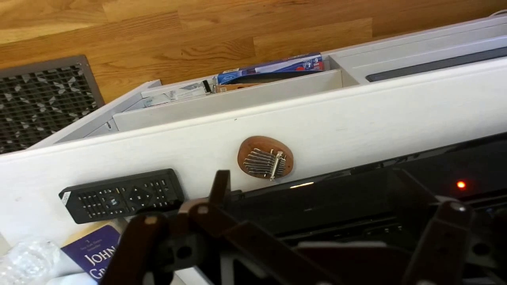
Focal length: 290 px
Width across the remote, please.
Answer:
About 0.057 metres
Of the counter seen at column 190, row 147 and the speaker bar, which is a longer way from the camera?
Answer:
The counter
Estimate the real-world distance between the remote seen at column 123, row 194 and the speaker bar seen at column 336, row 206.
Answer:
About 0.271 metres
